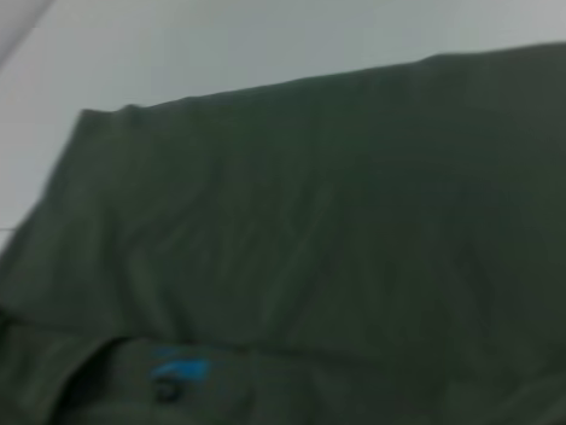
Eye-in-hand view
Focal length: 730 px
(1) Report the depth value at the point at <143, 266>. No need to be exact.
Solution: Its depth is about 52 centimetres.
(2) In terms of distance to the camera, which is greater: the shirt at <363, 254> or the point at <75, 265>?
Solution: That would be the point at <75, 265>.
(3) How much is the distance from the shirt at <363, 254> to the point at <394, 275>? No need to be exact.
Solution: Roughly 3 centimetres.
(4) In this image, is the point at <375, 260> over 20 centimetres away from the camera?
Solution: yes
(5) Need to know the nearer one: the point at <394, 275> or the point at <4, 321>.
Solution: It looks like the point at <394, 275> is nearer.
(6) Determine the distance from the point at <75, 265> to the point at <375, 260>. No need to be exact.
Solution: approx 26 centimetres
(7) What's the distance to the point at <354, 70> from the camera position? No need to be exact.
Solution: The camera is 57 centimetres from the point at <354, 70>.
